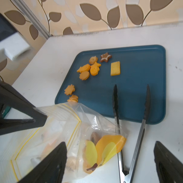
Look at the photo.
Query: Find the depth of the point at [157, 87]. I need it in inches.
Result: It's 10.8 inches away.
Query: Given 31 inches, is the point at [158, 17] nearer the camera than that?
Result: Yes
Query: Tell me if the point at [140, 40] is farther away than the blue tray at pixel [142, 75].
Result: Yes
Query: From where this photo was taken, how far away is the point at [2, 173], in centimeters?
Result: It's 39.4 centimeters away.
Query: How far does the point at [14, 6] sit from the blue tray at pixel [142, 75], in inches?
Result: Just about 31.0 inches.
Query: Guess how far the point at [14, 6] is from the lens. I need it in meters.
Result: It's about 0.649 meters away.
